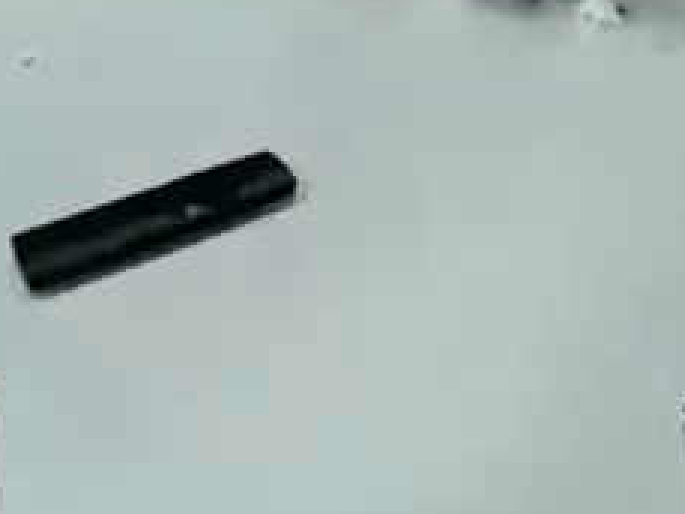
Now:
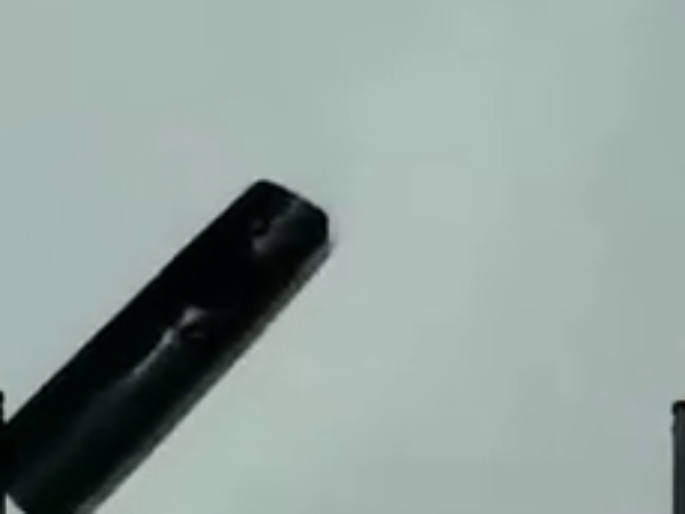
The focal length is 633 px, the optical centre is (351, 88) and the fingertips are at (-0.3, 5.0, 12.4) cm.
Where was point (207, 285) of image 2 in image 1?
[204, 195]
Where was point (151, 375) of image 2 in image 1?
[153, 229]
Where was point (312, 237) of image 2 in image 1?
[281, 193]
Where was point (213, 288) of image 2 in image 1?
[208, 197]
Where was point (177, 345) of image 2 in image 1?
[177, 220]
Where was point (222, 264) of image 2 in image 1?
[218, 189]
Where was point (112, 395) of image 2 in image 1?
[122, 233]
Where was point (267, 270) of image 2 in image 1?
[243, 204]
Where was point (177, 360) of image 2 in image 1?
[173, 226]
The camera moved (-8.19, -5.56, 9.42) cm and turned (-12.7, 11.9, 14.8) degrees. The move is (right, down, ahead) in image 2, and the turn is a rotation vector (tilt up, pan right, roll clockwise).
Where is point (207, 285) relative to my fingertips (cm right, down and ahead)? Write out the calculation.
Same point in image 1: (204, 195)
Lens distortion: small
Without the rotation = (204, 195) rotated by (12.7, -11.9, -14.8) degrees = (78, 110)
Shift in y = 110 - 285 = -175 px
Pixels from centre = 110 - 88 = 22 px
Depth = (focal length * move down - pixels from centre * move ahead) / shift = (633 * (-5.56) - 22 * 9.42) / (-175) = (-3519.48 - 207.24) / (-175) = -3726.72 / (-175) = 21.3 cm
Right of the camera ~ -5.1 cm
Down from the camera ~ 7.0 cm
Offset = (right, down, depth) - fingertips = (-5.1, 7.0, 21.3) - (-0.3, 5.0, 12.4) = (-4.8, 2.0, 8.9) cm
Between the fingers? no
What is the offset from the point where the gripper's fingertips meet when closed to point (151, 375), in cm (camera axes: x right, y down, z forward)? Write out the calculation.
Same point in image 1: (153, 229)
Lens distortion: significant, but it mostly cancels in the depth
Without the rotation = (153, 229) rotated by (12.7, -11.9, -14.8) degrees = (36, 159)
Shift in y = 159 - 375 = -216 px
Pixels from centre = 159 - 88 = 71 px
Depth = (focal length * move down - pixels from centre * move ahead) / shift = (633 * (-5.56) - 71 * 9.42) / (-216) = (-3519.48 - 668.82) / (-216) = -4188.3 / (-216) = 19.4 cm
Right of the camera ~ -6.9 cm
Down from the camera ~ 9.8 cm
Offset = (right, down, depth) - fingertips = (-6.9, 9.8, 19.4) - (-0.3, 5.0, 12.4) = (-6.6, 4.8, 7.0) cm
Between the fingers? no
